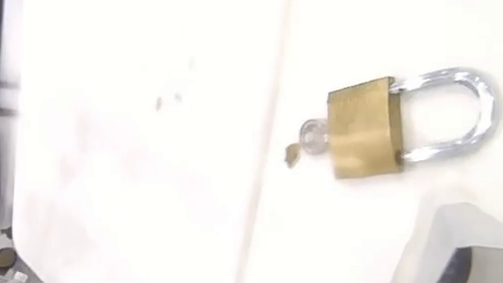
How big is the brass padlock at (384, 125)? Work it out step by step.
True size ≈ 9.9 cm
Endpoints: (299, 139), (498, 107)
Size in pixels = sqrt((498 - 299)^2 + (139 - 107)^2) = 202 px
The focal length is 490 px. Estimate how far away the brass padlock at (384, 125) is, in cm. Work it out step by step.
Depth = focal length * true size / size in pixels = 490 * 9.9 / 202 = 24.0 cm
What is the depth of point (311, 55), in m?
0.265
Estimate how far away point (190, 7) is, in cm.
33.6
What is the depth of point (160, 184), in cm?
38.0
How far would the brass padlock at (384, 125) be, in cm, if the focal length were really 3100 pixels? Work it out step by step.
Depth = focal length * true size / size in pixels = 3100 * 9.9 / 202 = 151.9 cm
